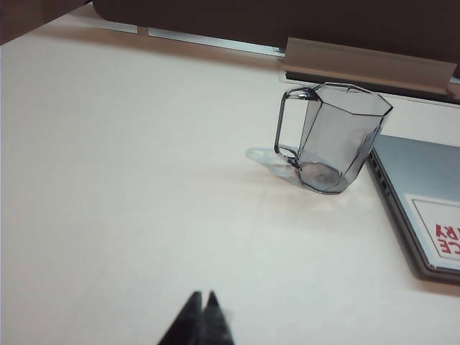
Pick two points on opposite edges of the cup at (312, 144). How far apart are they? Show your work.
Actual size ~ 12.2 cm
Edge pixels: (293, 181), (345, 83)
Size in the image = sqrt((345 - 293)**2 + (181 - 83)**2) = 111 px
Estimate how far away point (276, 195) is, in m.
0.355
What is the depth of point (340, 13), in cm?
68.1
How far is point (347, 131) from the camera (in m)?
0.312
